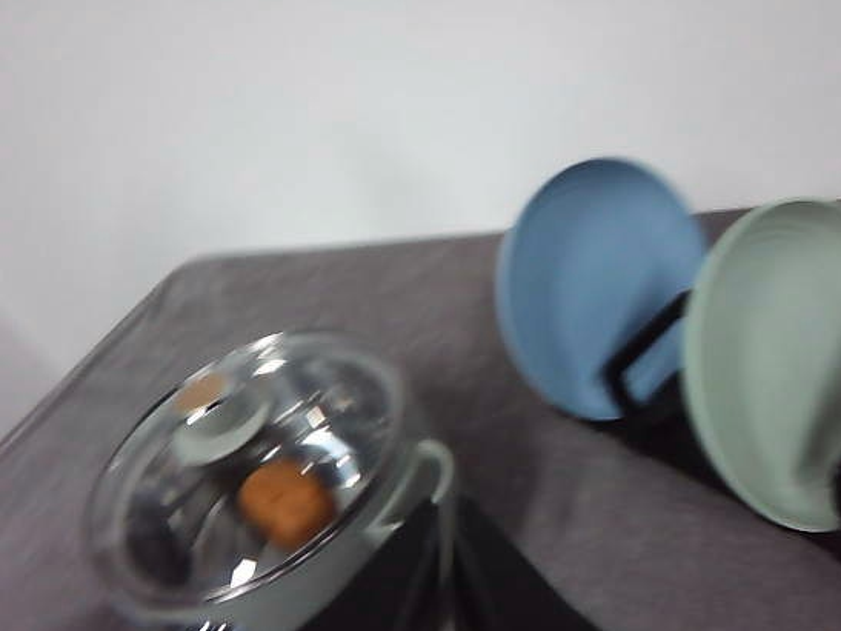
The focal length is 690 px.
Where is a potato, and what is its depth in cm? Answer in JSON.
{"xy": [285, 502], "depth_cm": 49.1}
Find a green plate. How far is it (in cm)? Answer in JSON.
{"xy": [792, 357], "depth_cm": 44.7}
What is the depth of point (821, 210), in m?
0.433
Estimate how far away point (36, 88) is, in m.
1.003
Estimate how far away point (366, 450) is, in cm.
56.3
